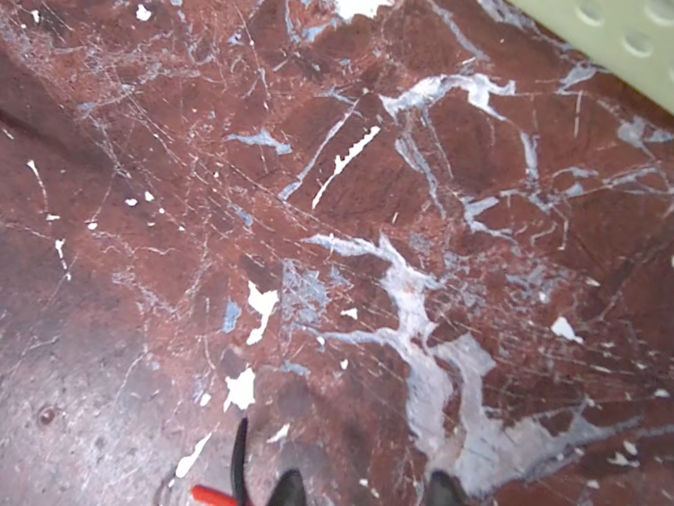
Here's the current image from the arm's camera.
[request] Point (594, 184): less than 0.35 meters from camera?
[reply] yep
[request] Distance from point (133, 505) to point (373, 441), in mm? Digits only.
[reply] 72
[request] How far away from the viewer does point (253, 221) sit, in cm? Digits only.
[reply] 16.6
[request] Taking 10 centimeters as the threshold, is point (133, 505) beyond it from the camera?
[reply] yep
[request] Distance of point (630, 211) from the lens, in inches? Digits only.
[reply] 5.9
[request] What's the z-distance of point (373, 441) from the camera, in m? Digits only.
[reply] 0.152
